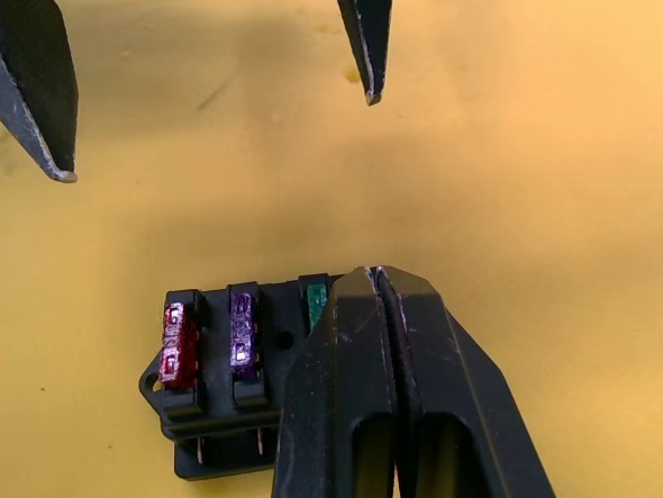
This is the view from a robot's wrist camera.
Q: Give me the range from the camera to the point at (228, 335).
(A) 0.114 m
(B) 0.063 m
A: (A) 0.114 m
Q: Let me know the depth of the point at (508, 278).
(A) 0.048 m
(B) 0.125 m
(C) 0.030 m
(D) 0.078 m
A: (B) 0.125 m
Q: What's the range from the camera to the point at (357, 306)?
(A) 0.075 m
(B) 0.053 m
A: (A) 0.075 m
Q: Report the depth value at the point at (173, 409).
(A) 0.186 m
(B) 0.102 m
(C) 0.056 m
A: (B) 0.102 m
Q: Checking: how far is the point at (447, 233) from my camera right now?
(A) 0.066 m
(B) 0.136 m
A: (B) 0.136 m
Q: Tell me how far into the scene the point at (348, 156) sits, measured from the camera.
(A) 0.095 m
(B) 0.156 m
A: (B) 0.156 m
